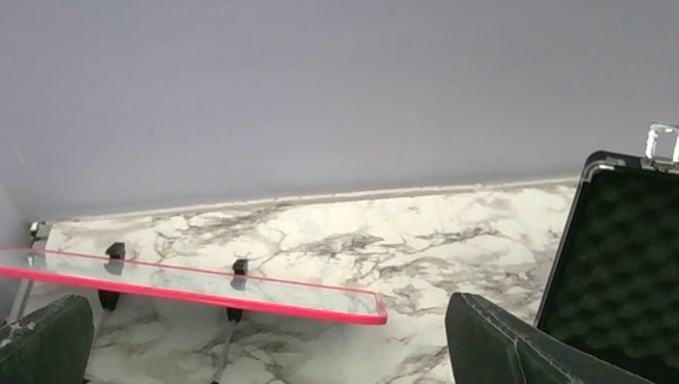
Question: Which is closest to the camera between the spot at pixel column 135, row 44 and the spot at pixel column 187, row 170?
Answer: In the comparison between the spot at pixel column 135, row 44 and the spot at pixel column 187, row 170, the closer to the camera is the spot at pixel column 135, row 44.

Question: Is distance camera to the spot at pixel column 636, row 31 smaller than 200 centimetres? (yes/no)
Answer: yes

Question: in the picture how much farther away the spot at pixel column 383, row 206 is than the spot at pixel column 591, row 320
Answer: The depth of the spot at pixel column 383, row 206 exceeds that of the spot at pixel column 591, row 320 by 21.9 centimetres.

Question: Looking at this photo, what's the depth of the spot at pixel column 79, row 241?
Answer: Along the camera's viewing axis, the spot at pixel column 79, row 241 is 77.1 centimetres out.

